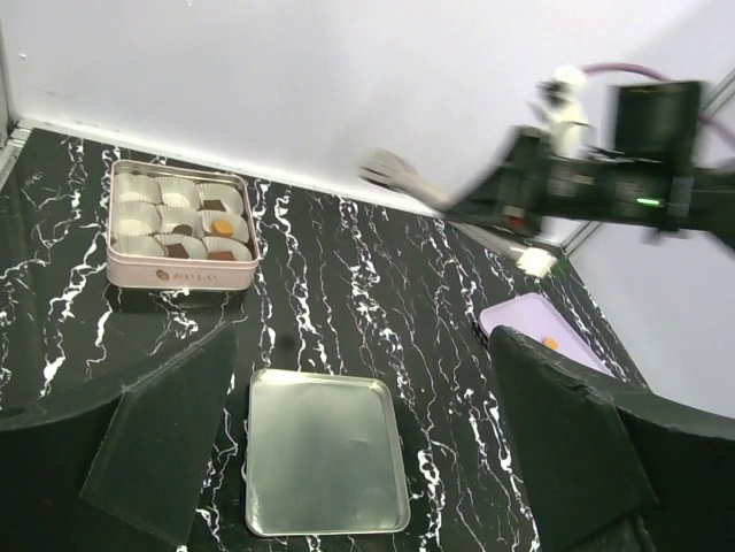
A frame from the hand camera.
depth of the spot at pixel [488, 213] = 444 millimetres
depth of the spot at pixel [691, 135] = 347 millimetres
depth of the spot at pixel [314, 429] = 531 millimetres
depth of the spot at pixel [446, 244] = 912 millimetres
